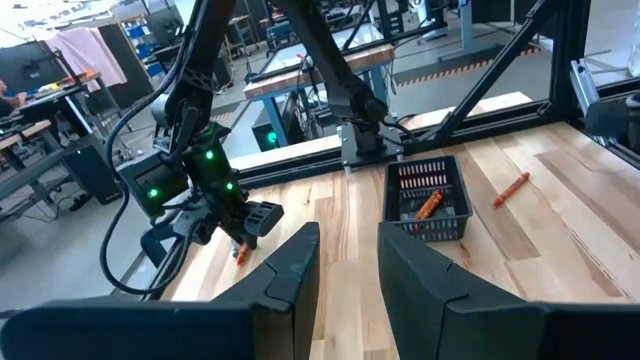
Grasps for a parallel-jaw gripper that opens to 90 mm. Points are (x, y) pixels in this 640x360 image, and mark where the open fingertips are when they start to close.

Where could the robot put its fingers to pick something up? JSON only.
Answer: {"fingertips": [[411, 199], [471, 193]]}

